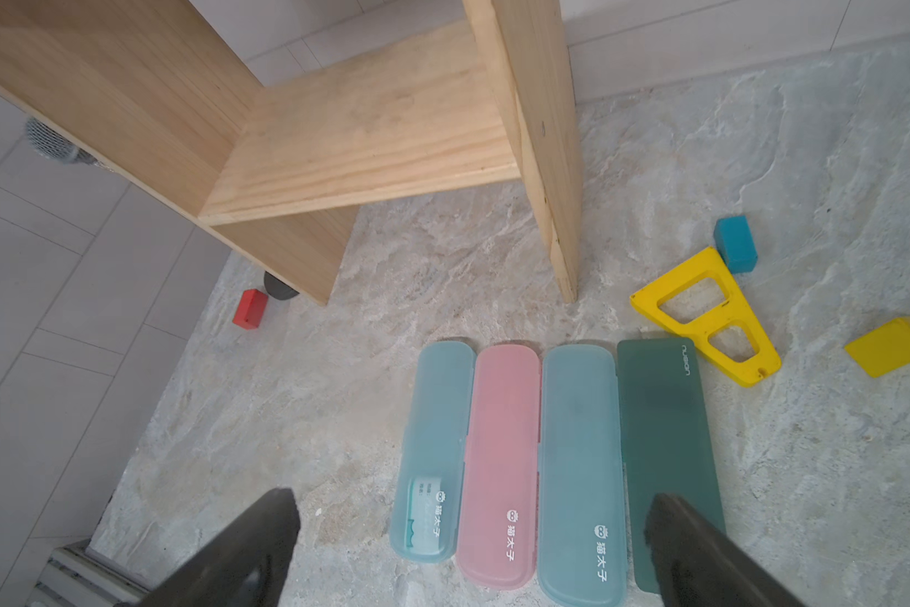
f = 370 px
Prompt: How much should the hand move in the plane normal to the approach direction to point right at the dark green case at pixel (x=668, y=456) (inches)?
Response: To line the gripper up with the dark green case at pixel (x=668, y=456) in its own frame, it should move 6.8 inches to the right and 7.0 inches down.

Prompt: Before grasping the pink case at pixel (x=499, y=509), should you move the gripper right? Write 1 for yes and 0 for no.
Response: 1

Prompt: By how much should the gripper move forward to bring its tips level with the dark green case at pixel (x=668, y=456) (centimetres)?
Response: Roughly 17.2 centimetres.

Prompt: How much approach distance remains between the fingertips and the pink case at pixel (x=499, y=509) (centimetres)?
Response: The pink case at pixel (x=499, y=509) is 18.5 centimetres ahead.

